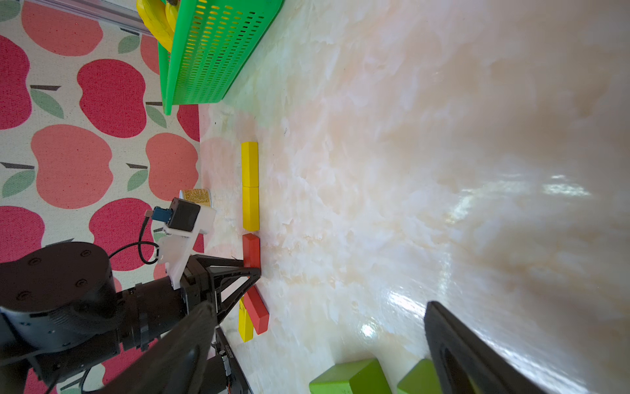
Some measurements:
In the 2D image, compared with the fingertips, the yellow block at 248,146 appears higher.
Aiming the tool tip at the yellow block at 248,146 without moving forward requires 9.7 centimeters to the left and 0.1 centimeters up.
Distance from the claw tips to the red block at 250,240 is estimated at 24.3 centimeters.
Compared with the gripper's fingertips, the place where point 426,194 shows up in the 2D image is higher.
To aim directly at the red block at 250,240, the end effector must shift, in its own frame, down.
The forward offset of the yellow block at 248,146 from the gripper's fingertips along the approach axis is 24.4 centimeters.
